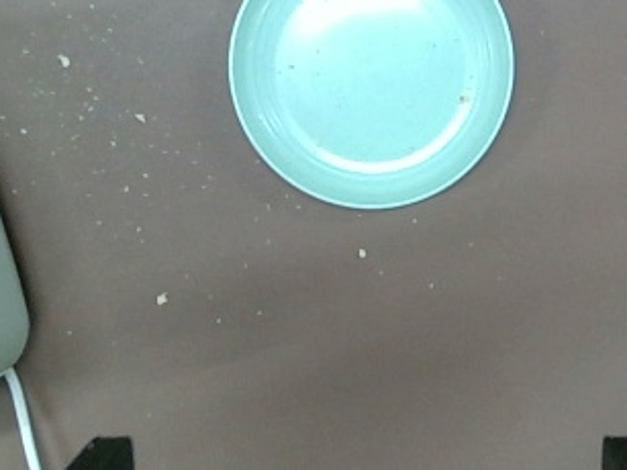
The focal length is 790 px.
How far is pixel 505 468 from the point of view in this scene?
629mm

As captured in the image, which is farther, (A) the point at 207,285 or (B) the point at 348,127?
(A) the point at 207,285

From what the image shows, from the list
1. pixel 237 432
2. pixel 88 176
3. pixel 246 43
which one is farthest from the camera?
pixel 237 432

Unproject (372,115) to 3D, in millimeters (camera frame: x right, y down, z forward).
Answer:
(43, -86, 568)

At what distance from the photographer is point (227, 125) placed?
0.58 metres

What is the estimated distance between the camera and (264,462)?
637 mm

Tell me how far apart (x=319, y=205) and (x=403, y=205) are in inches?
2.49

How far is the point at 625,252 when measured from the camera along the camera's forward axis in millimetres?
587

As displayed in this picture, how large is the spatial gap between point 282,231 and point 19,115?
20.3cm

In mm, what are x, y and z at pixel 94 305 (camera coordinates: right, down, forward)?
(-158, 50, 615)

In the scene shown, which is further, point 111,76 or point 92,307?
point 92,307

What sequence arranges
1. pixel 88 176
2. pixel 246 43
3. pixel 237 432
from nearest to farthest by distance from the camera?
pixel 246 43
pixel 88 176
pixel 237 432

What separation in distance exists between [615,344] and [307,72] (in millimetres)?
316

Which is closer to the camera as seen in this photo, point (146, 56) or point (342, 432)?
point (146, 56)

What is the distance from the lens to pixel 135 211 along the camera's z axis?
0.60 m

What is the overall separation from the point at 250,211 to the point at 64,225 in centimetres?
13.4

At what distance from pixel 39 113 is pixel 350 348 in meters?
0.28

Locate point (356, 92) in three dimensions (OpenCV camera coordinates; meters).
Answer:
(0.031, -0.102, 0.565)

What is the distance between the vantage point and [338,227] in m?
0.59

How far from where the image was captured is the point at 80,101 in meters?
0.58

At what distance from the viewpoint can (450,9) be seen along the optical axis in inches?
21.45

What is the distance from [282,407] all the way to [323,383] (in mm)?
36

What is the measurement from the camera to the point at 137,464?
2.103ft
